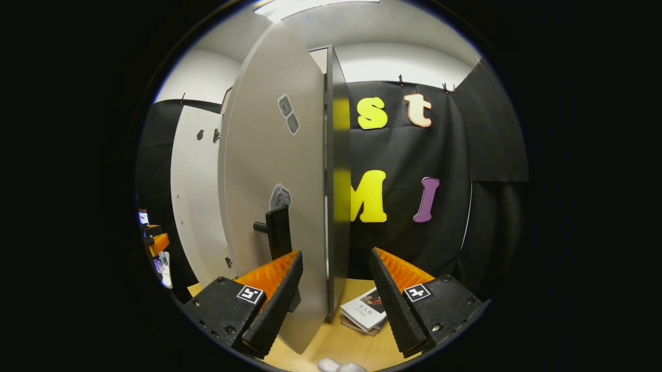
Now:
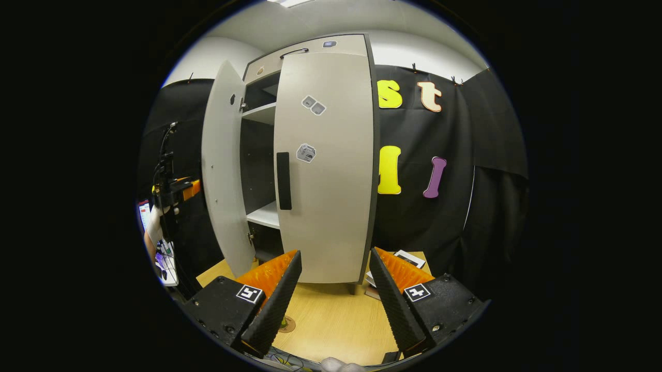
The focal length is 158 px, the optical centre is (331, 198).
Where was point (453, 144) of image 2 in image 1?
[446, 161]
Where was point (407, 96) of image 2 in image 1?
[393, 113]
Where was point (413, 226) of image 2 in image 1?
[403, 253]
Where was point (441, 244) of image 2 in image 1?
[435, 269]
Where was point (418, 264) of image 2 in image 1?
hidden
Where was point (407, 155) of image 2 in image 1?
[393, 178]
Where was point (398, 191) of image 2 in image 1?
[383, 218]
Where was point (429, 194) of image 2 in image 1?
[420, 218]
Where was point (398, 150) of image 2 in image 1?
[383, 174]
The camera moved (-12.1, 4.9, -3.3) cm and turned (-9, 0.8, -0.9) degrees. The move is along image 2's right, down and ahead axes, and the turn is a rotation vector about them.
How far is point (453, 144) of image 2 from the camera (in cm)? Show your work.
Match in image 1: (446, 161)
Lens distortion: too large to triangulate
Estimated depth ≈ 73.5 cm
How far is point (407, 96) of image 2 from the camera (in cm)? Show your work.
Match in image 1: (393, 113)
Lens distortion: too large to triangulate
Estimated depth ≈ 70.7 cm
